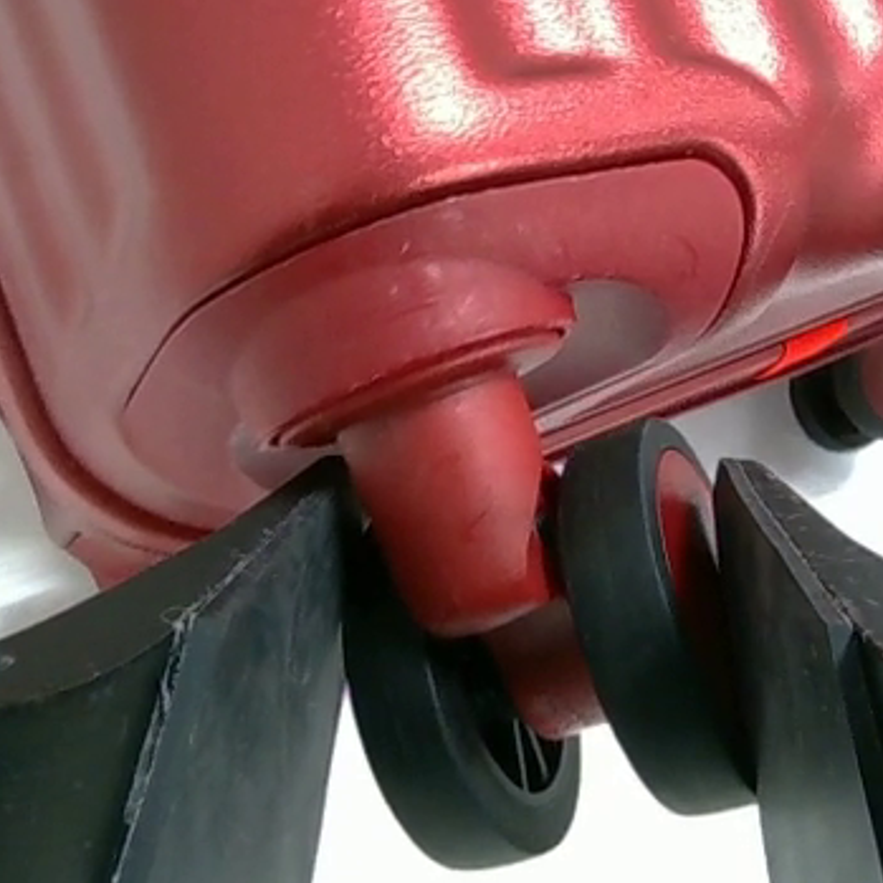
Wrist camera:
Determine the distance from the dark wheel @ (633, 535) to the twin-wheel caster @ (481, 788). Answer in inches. About 1.7 inches
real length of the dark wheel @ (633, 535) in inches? About 2.1 inches
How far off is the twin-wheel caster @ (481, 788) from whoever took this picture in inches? About 5.5 inches
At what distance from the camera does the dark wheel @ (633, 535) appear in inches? About 5.4 inches
